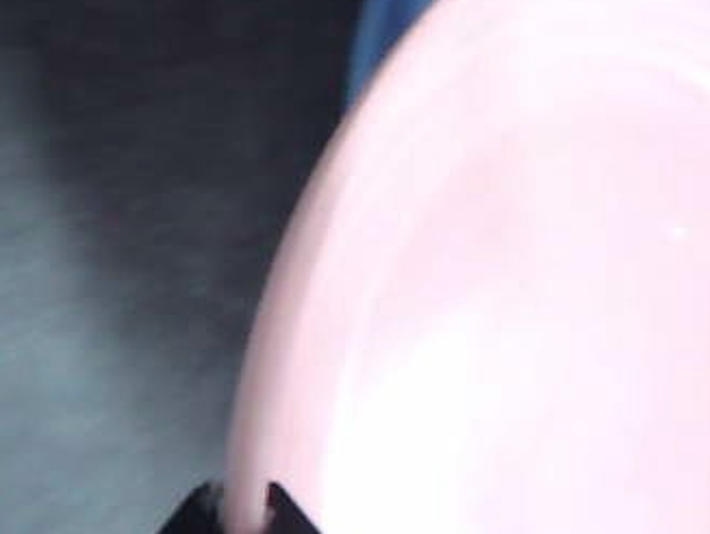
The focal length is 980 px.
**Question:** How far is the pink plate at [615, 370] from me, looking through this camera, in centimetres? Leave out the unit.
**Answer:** 18.6

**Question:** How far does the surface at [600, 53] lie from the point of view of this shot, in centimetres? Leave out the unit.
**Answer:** 17.0

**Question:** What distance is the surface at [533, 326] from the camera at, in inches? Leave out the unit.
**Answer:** 6.7

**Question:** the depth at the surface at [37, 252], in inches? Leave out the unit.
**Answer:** 8.6

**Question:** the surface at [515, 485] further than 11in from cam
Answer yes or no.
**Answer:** No.

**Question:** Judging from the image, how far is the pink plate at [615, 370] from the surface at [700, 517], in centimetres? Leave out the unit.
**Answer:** 4.1

